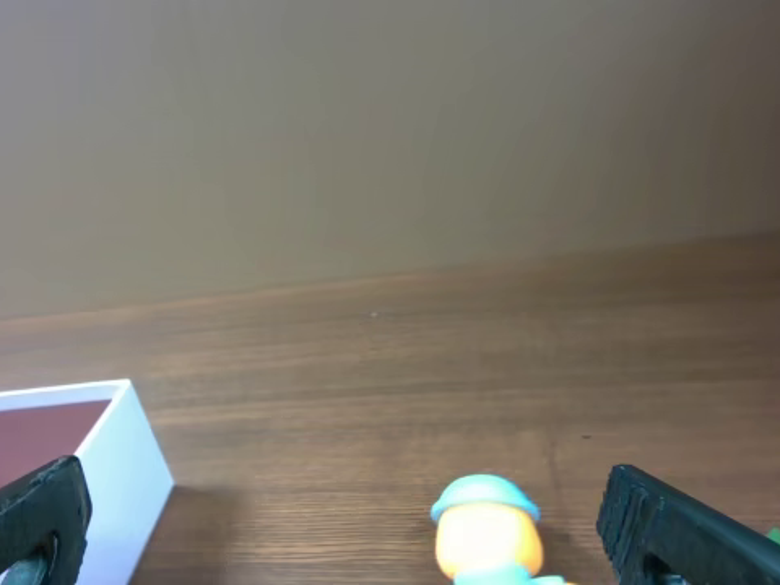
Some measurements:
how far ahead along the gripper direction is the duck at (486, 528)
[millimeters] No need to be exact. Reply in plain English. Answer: 112 mm from the fingertips.
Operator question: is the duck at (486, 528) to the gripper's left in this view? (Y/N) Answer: N
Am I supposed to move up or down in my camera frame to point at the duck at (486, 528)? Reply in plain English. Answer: Down from the camera's view.
